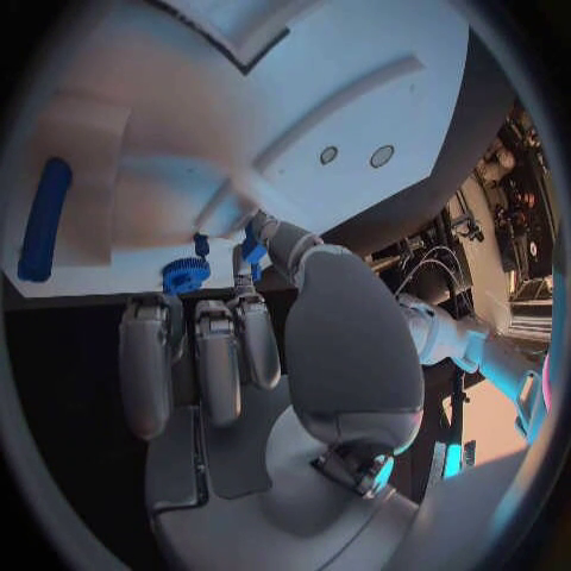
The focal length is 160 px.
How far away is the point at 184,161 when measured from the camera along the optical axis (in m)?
0.068

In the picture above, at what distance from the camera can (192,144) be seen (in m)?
0.062

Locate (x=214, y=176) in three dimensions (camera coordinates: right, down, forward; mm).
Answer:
(-42, -55, 87)

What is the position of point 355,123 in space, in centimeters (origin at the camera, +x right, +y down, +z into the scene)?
(4.2, -7.5, 6.8)

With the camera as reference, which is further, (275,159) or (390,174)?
(390,174)

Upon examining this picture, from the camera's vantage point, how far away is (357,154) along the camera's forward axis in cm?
9.2

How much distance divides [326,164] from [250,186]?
0.055 meters

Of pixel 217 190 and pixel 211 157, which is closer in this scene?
pixel 211 157

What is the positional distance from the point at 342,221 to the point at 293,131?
15.4 centimetres

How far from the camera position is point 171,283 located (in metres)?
0.171

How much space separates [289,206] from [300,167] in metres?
0.042

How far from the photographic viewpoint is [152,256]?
129mm

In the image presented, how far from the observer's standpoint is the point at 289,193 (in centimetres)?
11.7

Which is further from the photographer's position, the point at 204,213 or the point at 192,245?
the point at 192,245

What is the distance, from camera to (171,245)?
0.130m

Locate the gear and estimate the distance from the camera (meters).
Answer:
[184, 274], 0.165 meters

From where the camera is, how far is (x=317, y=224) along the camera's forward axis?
0.622ft

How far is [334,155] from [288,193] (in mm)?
42
